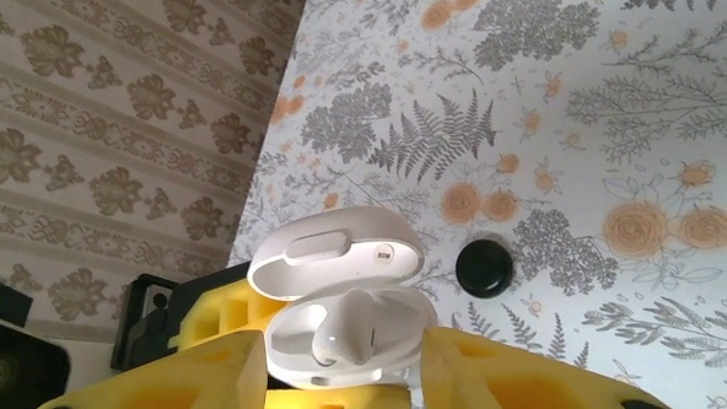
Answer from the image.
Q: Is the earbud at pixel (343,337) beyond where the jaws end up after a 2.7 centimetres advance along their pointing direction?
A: No.
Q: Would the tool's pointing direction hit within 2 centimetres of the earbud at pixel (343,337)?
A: Yes.
